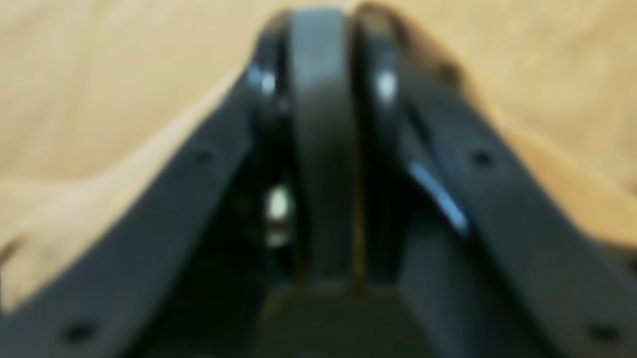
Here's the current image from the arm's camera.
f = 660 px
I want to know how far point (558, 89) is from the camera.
Approximately 8.1 inches.
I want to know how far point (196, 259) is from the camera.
Approximately 2.8 inches.
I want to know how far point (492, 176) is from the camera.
Approximately 3.1 inches.
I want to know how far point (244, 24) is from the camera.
Approximately 9.7 inches.
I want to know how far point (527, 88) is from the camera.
Approximately 8.2 inches.
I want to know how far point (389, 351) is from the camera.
Approximately 7.6 inches.
